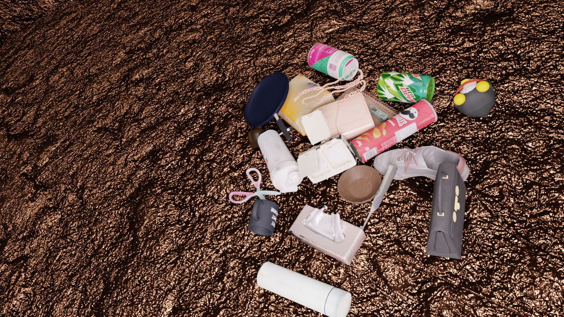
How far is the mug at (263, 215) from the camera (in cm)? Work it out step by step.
Edge pixels: (268, 200), (259, 234)
Real size across the line of sight ≈ 9.8 cm
Size in pixels = sqrt((268 - 259)^2 + (234 - 200)^2) = 35 px
Focal length ≈ 400 px
Distance = focal length * real size / size in pixels = 400 * 9.8 / 35 = 112.0 cm
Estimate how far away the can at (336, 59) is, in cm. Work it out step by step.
Edge pixels: (308, 54), (356, 71)
Real size across the line of sight ≈ 17.0 cm
Size in pixels = sqrt((356 - 308)^2 + (71 - 54)^2) = 51 px
Distance = focal length * real size / size in pixels = 400 * 17.0 / 51 = 133.3 cm
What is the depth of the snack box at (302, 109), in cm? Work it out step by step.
Edge pixels: (318, 84), (286, 121)
Real size across the line of sight ≈ 15.5 cm
Size in pixels = sqrt((318 - 286)^2 + (121 - 84)^2) = 49 px
Distance = focal length * real size / size in pixels = 400 * 15.5 / 49 = 126.5 cm
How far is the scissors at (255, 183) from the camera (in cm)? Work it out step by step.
Edge pixels: (228, 194), (280, 194)
Real size across the line of sight ≈ 15.7 cm
Size in pixels = 280 - 228 = 52 px
Distance = focal length * real size / size in pixels = 400 * 15.7 / 52 = 120.8 cm
